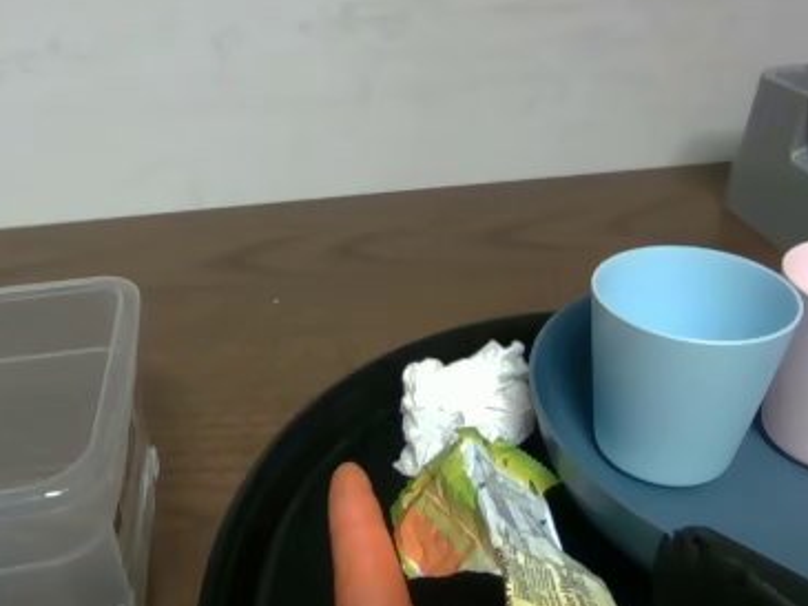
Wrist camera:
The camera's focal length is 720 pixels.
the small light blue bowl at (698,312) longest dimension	10.0 cm
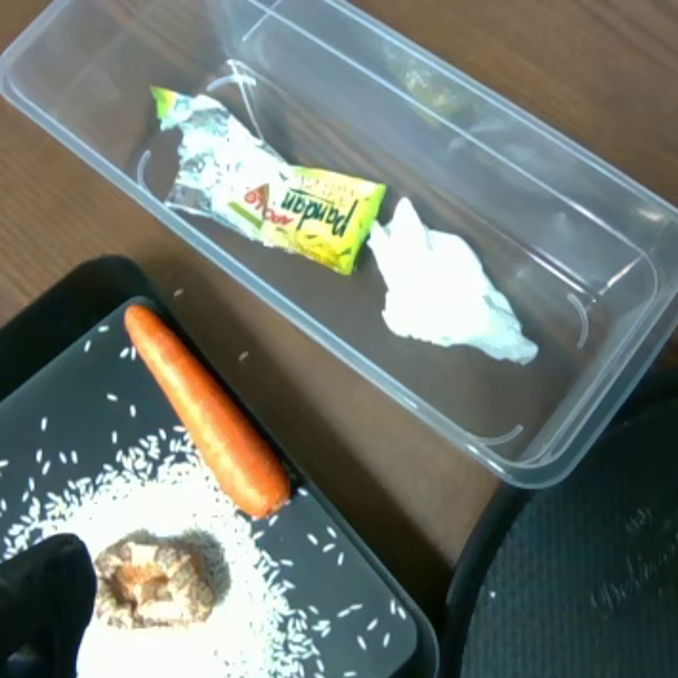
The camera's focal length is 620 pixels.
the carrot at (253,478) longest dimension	13.8 cm
